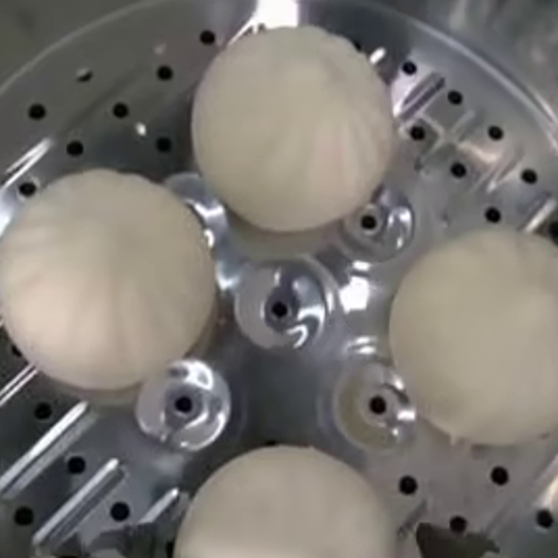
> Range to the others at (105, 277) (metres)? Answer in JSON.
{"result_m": 0.21}
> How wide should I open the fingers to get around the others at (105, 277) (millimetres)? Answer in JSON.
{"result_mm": 72}
